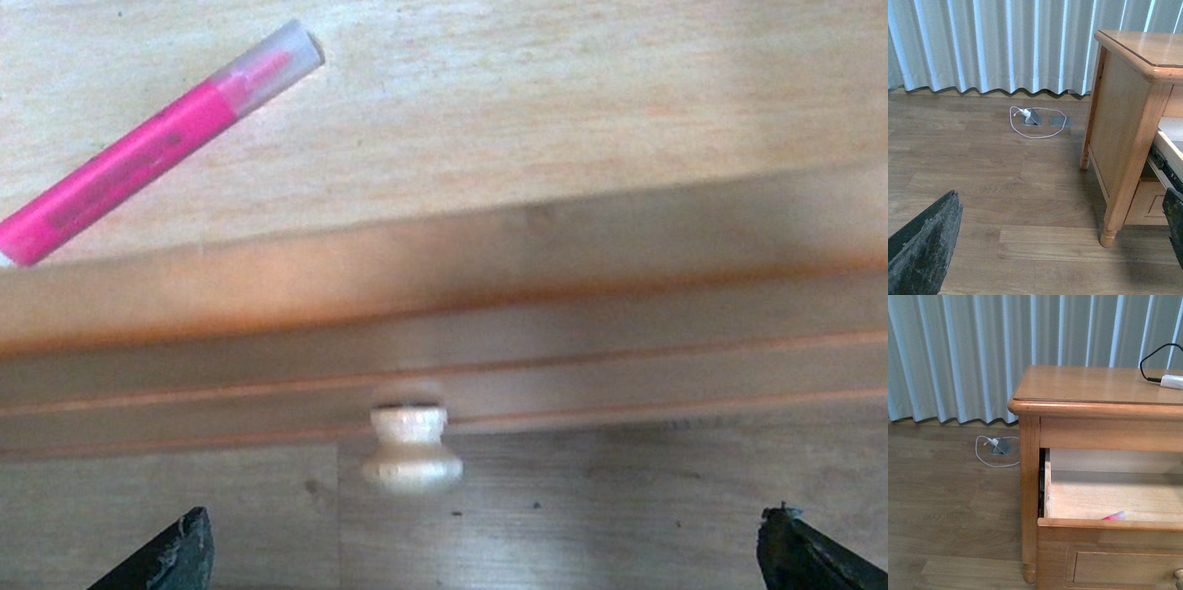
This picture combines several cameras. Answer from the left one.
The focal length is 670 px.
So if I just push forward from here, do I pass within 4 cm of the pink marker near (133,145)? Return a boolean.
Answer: False
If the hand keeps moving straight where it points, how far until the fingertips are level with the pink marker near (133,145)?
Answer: 15 cm
